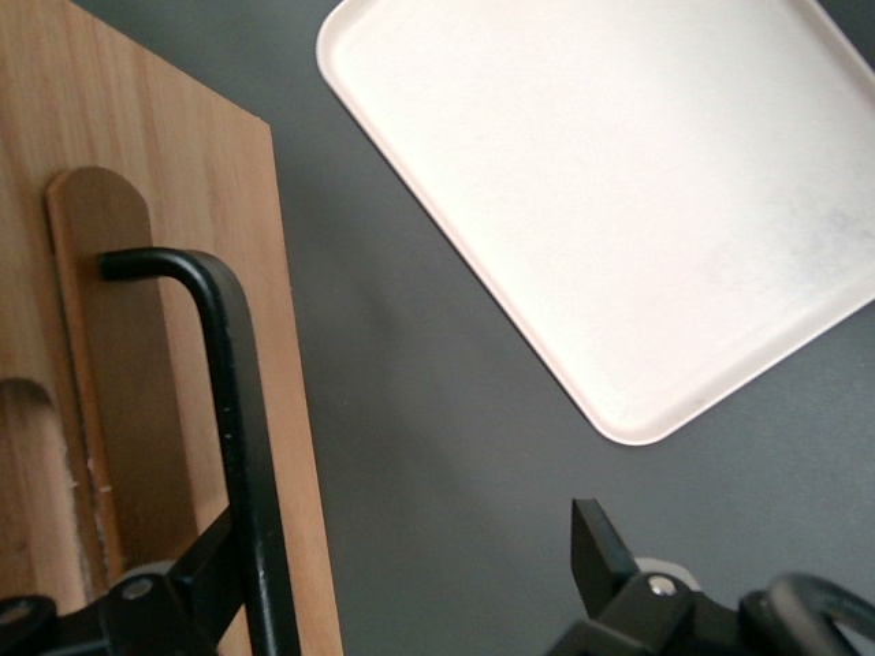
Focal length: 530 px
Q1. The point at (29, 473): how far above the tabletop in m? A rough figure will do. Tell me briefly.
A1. The point at (29, 473) is 0.29 m above the tabletop.

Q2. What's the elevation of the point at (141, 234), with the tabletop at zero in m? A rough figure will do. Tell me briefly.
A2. The point at (141, 234) is 0.25 m above the tabletop.

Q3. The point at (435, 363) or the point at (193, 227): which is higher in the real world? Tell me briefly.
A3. The one that's higher is the point at (193, 227).

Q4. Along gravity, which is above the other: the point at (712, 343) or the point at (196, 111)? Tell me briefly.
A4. Of the point at (712, 343) and the point at (196, 111), the point at (196, 111) is higher.

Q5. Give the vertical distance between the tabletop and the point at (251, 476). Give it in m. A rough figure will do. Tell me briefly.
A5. Measured up from the tabletop, the point at (251, 476) is at 0.28 m.

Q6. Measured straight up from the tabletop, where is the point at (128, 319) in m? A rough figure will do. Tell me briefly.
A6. Relative to the tabletop, the height of the point at (128, 319) is 0.27 m.

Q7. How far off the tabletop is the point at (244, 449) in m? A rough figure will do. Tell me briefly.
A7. Relative to the tabletop, the height of the point at (244, 449) is 0.28 m.

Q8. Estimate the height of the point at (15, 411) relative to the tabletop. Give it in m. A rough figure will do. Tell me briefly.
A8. Measured up from the tabletop, the point at (15, 411) is at 0.29 m.

